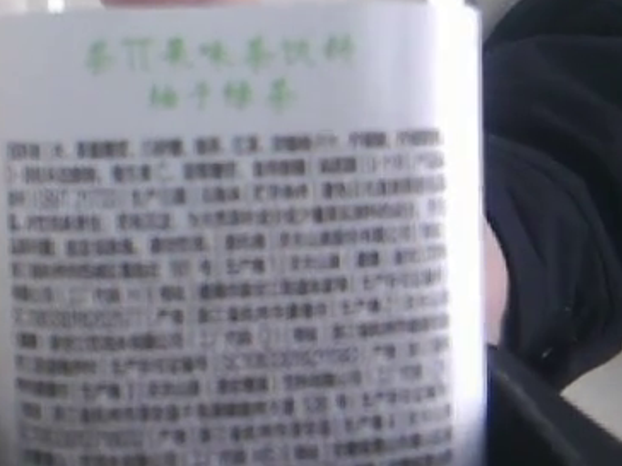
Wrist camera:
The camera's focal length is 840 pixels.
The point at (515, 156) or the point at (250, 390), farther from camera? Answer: the point at (515, 156)
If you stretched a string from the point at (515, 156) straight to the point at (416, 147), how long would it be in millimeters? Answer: approximately 244 mm
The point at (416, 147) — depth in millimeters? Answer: approximately 87 mm
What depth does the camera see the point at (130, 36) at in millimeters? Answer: approximately 79 mm
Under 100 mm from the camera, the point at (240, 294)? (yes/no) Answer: yes
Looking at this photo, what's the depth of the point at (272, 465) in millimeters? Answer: approximately 84 mm
